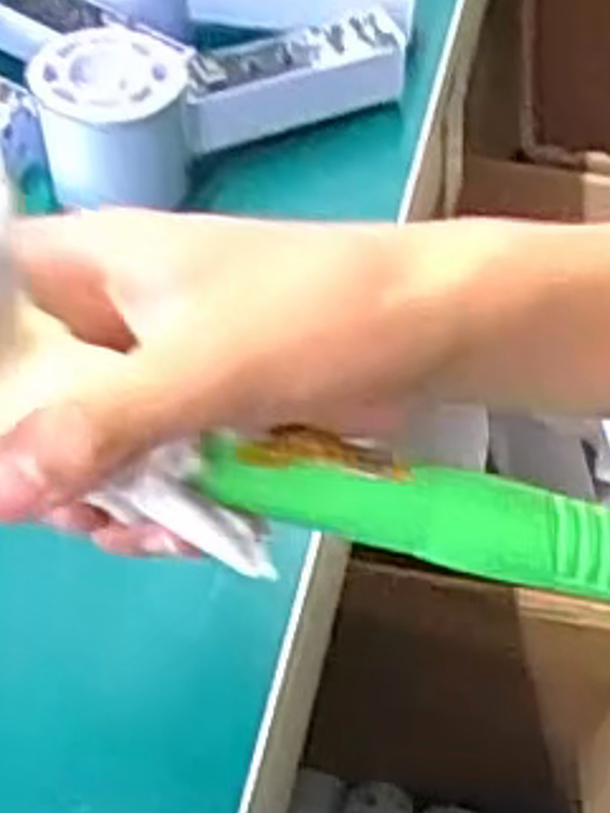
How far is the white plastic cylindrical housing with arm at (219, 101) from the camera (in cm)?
56.7
